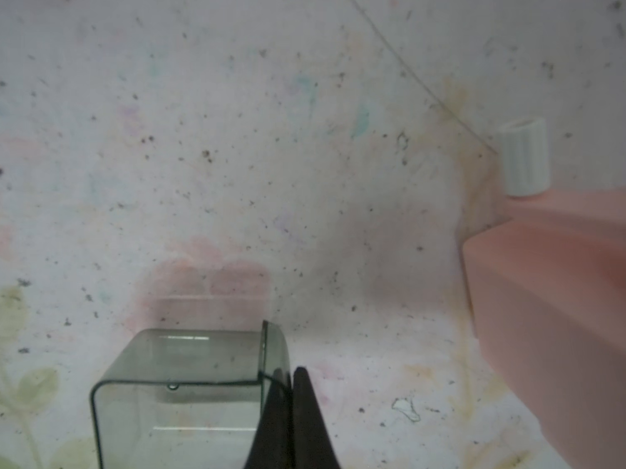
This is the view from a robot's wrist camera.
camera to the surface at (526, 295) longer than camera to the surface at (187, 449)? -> No.
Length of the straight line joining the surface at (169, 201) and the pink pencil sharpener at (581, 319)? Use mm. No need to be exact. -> About 116 millimetres.
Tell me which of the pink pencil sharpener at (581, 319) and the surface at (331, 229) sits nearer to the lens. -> The pink pencil sharpener at (581, 319) is closer to the camera.
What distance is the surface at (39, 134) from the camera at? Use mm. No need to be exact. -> 78 millimetres, roughly.
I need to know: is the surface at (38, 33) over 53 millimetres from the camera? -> Yes.
